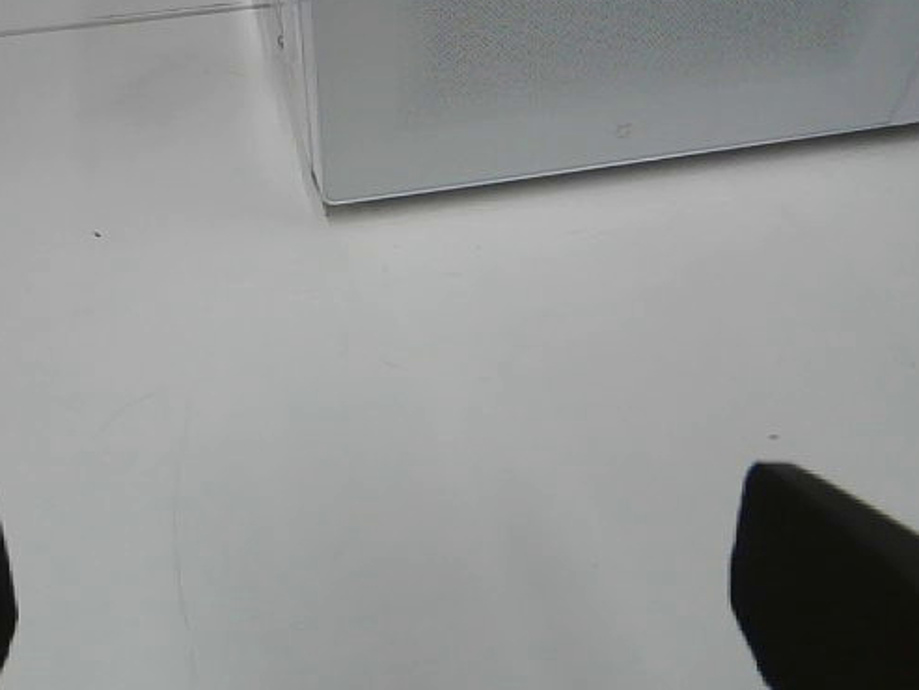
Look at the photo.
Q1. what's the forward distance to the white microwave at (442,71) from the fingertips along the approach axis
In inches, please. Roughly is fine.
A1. 16

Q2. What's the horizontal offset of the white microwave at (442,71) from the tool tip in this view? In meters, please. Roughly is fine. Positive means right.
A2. +0.04

